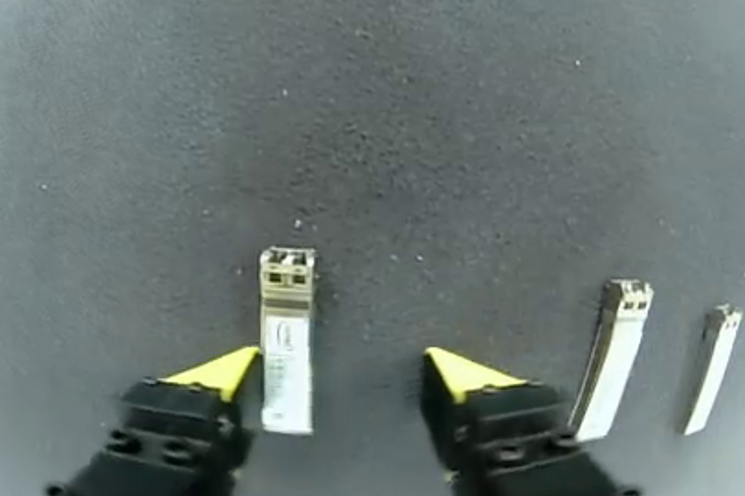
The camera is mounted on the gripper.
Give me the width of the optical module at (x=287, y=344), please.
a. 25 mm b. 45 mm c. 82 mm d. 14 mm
d.
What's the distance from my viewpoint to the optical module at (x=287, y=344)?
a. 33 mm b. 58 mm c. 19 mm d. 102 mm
d.
